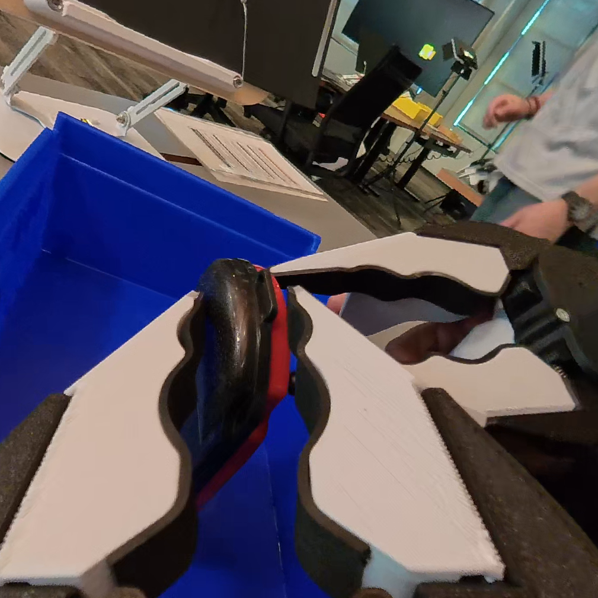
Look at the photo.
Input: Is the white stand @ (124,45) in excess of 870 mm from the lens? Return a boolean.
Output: false
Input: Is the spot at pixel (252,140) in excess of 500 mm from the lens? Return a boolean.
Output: true
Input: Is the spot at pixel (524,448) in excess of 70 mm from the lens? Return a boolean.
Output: true
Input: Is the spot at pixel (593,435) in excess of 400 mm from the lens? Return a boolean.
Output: false
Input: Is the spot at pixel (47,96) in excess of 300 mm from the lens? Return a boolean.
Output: true
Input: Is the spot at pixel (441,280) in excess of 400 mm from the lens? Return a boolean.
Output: false
